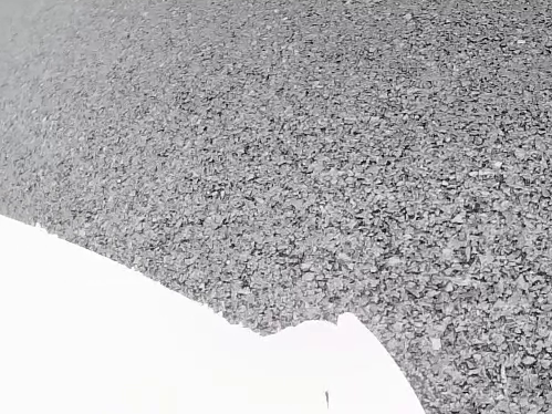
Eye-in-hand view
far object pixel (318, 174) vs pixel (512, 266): Pixel (318, 174)
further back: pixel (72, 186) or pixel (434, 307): Pixel (72, 186)
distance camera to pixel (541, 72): 13.6cm
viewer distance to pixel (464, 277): 11.6cm
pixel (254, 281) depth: 13.5cm
